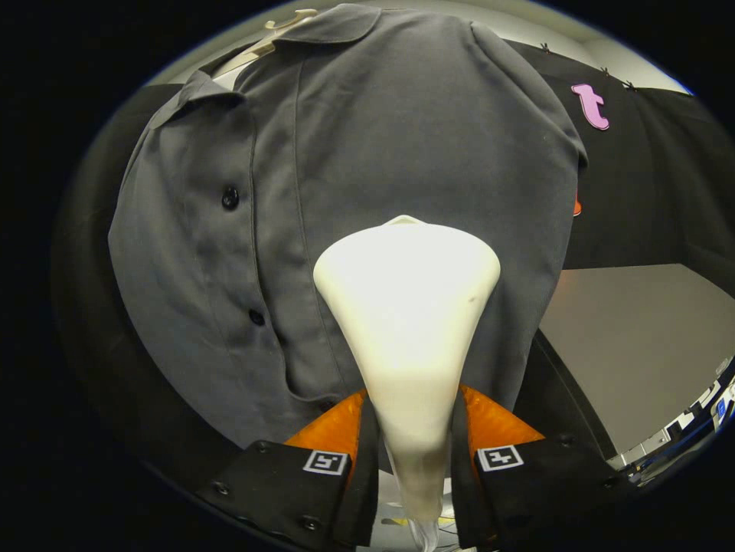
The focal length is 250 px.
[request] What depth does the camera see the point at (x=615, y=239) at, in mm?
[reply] 696 mm
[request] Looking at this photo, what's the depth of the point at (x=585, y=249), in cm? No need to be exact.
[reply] 77 cm
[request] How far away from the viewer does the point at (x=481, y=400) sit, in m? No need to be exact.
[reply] 0.10 m
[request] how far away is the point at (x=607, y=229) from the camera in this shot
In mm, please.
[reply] 694 mm
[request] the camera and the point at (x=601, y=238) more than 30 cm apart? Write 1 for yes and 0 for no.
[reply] 1
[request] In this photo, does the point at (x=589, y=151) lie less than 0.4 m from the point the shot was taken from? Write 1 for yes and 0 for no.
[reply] 0
